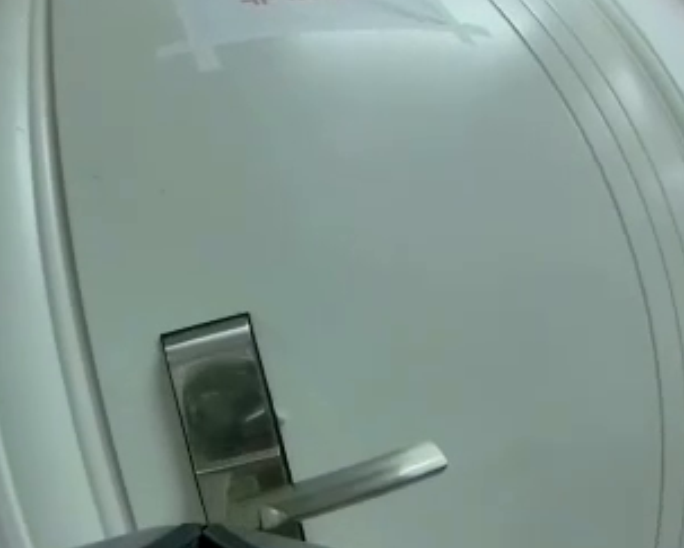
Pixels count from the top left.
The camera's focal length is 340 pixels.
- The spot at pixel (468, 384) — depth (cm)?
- 26.7 cm
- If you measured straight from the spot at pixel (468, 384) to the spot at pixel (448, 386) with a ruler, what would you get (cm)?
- 1.8 cm
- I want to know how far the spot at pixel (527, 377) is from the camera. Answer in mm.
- 283 mm
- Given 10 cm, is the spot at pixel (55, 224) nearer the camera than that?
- No
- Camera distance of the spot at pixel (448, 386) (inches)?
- 10.3 in
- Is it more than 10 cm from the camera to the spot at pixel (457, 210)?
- Yes
